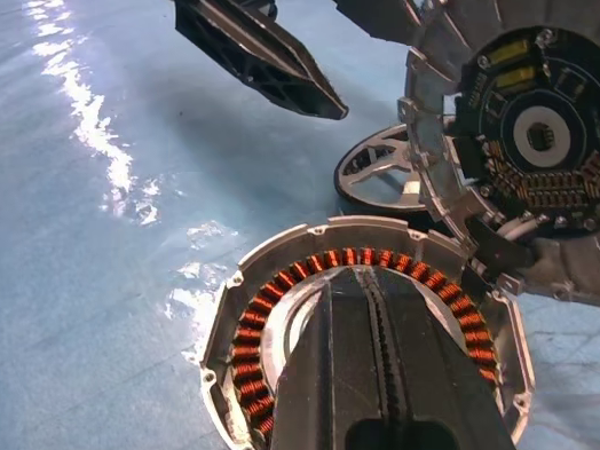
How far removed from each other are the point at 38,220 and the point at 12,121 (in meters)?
0.108

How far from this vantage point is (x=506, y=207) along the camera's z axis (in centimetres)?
13.3

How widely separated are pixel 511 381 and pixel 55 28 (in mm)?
439

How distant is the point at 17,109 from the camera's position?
30.3cm

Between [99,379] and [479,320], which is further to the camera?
[99,379]

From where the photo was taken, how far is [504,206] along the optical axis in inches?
5.24

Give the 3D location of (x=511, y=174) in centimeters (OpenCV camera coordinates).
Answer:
(5.9, -1.4, 12.6)

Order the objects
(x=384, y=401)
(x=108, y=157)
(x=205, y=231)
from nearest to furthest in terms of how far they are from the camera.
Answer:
1. (x=384, y=401)
2. (x=205, y=231)
3. (x=108, y=157)

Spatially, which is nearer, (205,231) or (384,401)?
(384,401)

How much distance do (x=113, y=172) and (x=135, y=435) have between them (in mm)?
148

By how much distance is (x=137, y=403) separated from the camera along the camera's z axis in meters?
0.157

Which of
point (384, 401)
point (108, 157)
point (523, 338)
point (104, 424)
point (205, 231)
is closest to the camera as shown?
point (384, 401)

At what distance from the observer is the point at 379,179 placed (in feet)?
0.754

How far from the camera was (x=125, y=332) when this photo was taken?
177 millimetres

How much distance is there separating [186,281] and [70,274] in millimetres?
53

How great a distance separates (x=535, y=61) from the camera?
10.7cm

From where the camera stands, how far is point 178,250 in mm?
206

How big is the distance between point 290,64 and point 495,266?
106 millimetres

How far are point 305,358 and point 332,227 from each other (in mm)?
98

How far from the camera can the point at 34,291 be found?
0.194 metres

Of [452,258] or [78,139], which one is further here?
[78,139]

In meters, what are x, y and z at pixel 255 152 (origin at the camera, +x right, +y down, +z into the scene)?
(-0.024, -0.040, 0.252)

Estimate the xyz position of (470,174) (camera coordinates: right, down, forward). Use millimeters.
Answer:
(53, -16, 140)
